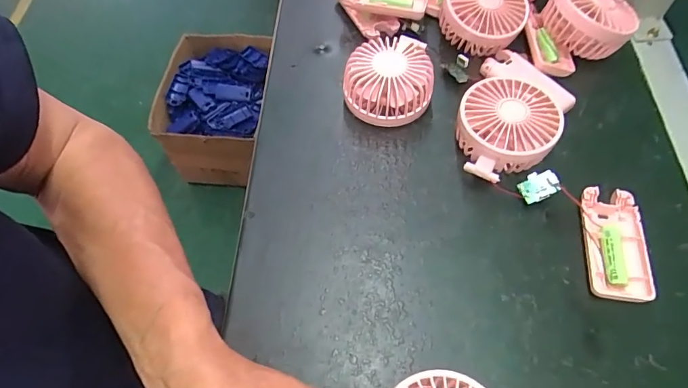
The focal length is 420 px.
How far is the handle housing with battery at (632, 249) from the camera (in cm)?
34.6
